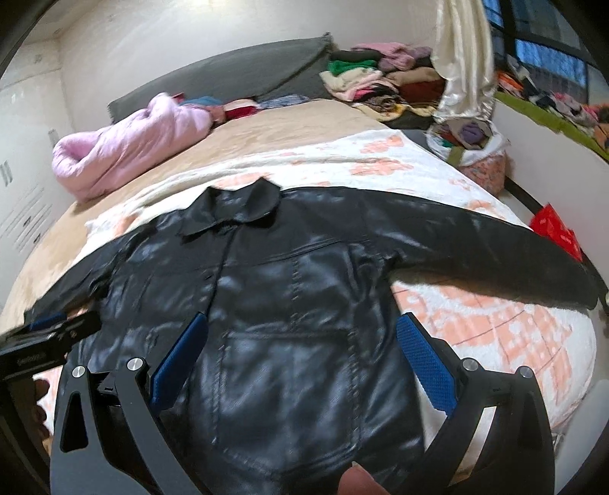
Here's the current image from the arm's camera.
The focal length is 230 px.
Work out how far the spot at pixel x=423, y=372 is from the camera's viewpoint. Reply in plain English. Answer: In this image, the depth of the spot at pixel x=423, y=372 is roughly 78 mm.
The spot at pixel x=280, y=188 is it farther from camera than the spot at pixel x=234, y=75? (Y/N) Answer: N
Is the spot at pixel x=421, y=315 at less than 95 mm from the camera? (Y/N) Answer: N
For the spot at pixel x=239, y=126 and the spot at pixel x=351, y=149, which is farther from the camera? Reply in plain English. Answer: In this photo, of the spot at pixel x=239, y=126 and the spot at pixel x=351, y=149, the more distant one is the spot at pixel x=239, y=126.
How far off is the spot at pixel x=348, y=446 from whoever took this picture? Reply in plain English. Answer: The range from the camera to the spot at pixel x=348, y=446 is 129 mm.
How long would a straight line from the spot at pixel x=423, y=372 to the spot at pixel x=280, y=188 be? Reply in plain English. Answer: From the spot at pixel x=423, y=372 to the spot at pixel x=280, y=188 it is 388 mm.
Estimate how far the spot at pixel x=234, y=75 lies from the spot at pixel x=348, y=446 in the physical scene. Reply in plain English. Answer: The segment joining the spot at pixel x=348, y=446 and the spot at pixel x=234, y=75 has a length of 2245 mm.
